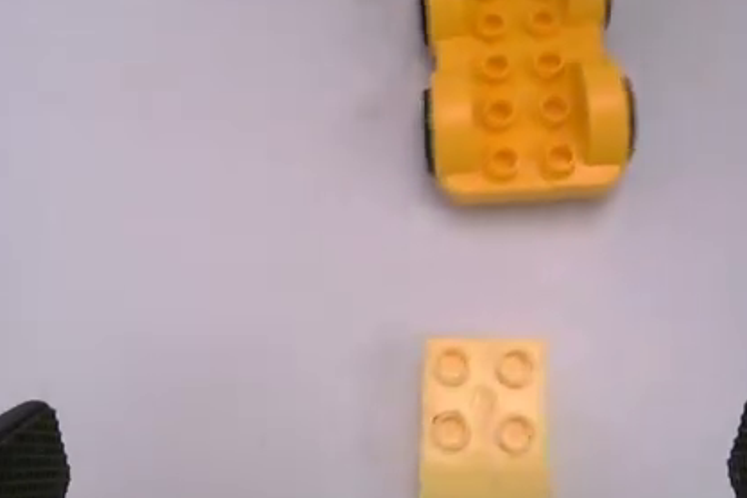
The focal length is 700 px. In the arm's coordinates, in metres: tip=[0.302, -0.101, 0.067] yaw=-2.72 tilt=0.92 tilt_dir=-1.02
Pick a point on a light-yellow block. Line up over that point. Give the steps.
Light-yellow block: at (484, 436)
Where the gripper would land: (461, 473)
Error right in the picture ~ 0.006 m
Error up in the picture ~ 0.009 m
Picture right, in the arm's axes = (cos(yaw), sin(yaw)) = (cos(-2.72), sin(-2.72)) = (-0.912, -0.409)
Picture up, in the arm's axes = (-sin(yaw), cos(yaw)) = (0.409, -0.912)
Move = error right * picture right + error up * picture up = 0.006 * (-0.912, -0.409) + 0.009 * (0.409, -0.912) = (-0.002, -0.011) m
Target = tip + move = (0.302, -0.101) + (-0.002, -0.011) = (0.300, -0.112) m
Distance to move = sqrt((-0.002)**2 + (-0.011)**2) = 0.011 m
Lined up before moving (within 0.02 m)? 0.011 < 0.02, so yes
